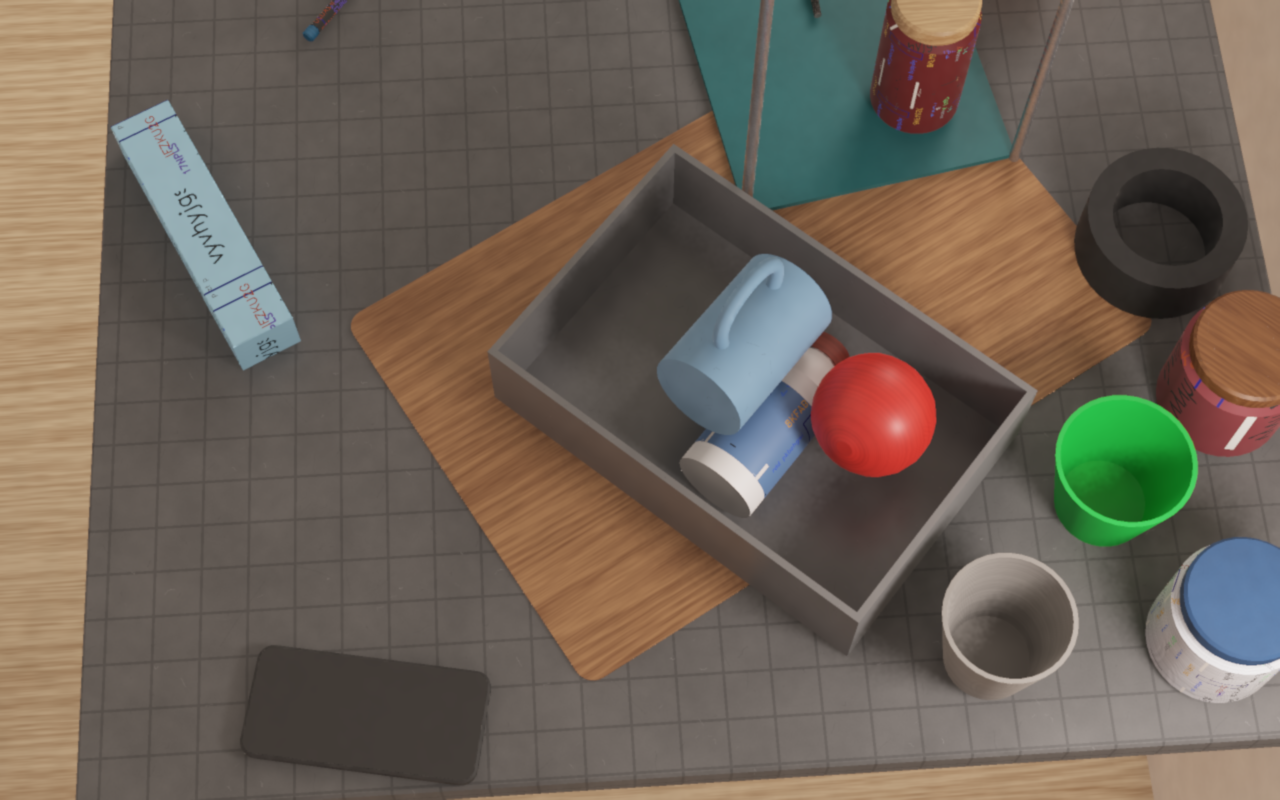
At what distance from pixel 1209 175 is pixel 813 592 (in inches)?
16.78

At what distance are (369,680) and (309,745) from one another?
0.183ft

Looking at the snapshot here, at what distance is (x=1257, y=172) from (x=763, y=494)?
2.249 ft

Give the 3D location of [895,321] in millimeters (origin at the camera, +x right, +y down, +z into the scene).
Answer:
(173, -53, 1355)

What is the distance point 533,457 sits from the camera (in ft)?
4.494

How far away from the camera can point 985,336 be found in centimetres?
140.6

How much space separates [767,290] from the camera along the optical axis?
1289mm

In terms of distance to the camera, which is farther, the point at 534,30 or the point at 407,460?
the point at 534,30

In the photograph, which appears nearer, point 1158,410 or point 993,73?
point 1158,410

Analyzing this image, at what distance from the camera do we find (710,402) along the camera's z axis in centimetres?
128.2

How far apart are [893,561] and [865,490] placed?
5.3cm

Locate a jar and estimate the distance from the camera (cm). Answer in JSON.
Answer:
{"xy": [1219, 621], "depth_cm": 122.8}

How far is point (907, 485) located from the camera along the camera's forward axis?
1.359 meters

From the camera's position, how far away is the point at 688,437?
1.373 m

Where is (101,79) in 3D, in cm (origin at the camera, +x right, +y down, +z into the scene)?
(-69.0, -41.1, 257.1)

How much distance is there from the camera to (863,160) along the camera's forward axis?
1456 mm

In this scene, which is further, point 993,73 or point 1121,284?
point 993,73

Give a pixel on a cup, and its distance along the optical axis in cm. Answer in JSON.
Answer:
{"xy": [1006, 625], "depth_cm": 132.1}

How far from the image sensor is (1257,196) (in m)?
1.759
